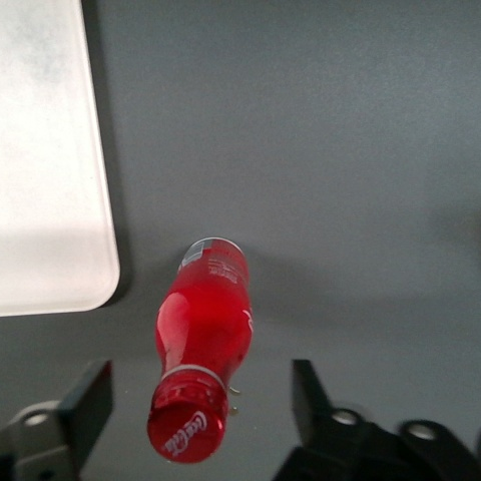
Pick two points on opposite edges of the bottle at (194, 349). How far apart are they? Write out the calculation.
Physical size ≈ 4.2 cm
Endpoints: (156, 347), (246, 354)
Size in pixels = sqrt((246 - 156)^2 + (354 - 347)^2) = 90 px
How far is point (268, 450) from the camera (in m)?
0.347
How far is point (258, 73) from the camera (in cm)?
27.4
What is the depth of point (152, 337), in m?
0.323
